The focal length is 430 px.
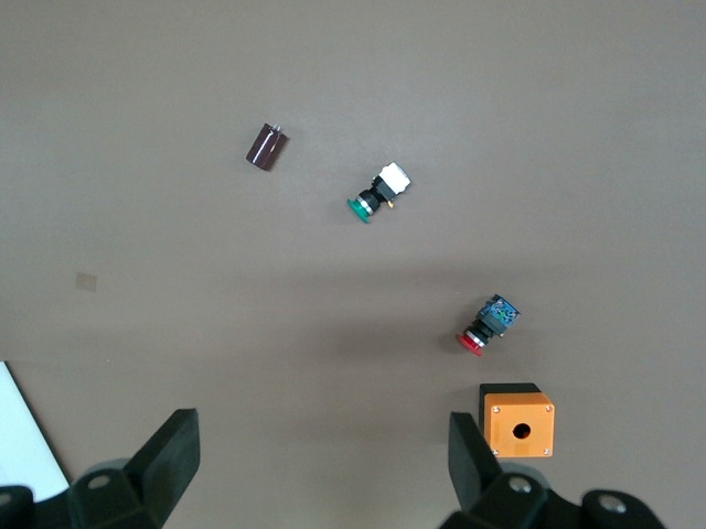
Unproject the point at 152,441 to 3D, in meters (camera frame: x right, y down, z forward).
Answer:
(-0.061, 0.052, 0.126)

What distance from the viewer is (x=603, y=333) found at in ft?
1.857

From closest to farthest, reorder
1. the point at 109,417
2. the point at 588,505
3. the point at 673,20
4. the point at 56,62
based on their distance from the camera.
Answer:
the point at 588,505, the point at 673,20, the point at 56,62, the point at 109,417

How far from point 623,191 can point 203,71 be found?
55.4cm

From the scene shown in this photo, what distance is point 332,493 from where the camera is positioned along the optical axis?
2.046ft

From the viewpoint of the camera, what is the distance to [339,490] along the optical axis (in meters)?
0.622

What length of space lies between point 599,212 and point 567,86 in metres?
0.162

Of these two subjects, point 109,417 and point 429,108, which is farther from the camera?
point 109,417

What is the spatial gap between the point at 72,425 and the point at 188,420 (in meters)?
0.637

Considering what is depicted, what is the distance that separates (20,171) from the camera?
22.47 inches

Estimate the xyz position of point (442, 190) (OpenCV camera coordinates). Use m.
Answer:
(0.111, -0.098, 0.547)

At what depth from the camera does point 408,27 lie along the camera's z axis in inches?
20.36

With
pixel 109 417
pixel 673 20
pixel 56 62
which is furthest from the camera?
pixel 109 417

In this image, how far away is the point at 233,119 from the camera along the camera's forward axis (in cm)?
54.5

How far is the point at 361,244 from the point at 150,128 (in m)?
0.313

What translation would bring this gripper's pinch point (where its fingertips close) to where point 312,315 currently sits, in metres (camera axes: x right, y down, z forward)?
(-0.048, 0.008, 0.418)

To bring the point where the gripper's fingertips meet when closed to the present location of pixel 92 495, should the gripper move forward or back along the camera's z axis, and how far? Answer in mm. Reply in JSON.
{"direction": "back", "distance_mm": 62}

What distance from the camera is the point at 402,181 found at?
0.523m

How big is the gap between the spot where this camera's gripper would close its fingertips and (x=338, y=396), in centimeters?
45.3

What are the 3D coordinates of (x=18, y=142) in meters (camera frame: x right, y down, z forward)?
(-0.451, -0.165, 0.565)

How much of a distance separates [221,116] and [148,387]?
39.5cm

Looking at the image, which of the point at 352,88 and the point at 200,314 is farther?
the point at 200,314

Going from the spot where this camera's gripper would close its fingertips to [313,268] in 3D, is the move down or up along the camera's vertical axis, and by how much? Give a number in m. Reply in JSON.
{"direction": "up", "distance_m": 0.057}

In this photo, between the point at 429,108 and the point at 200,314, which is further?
the point at 200,314

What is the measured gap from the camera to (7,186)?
1.887ft

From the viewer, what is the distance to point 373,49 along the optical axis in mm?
523

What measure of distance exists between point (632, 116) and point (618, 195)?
0.097 metres
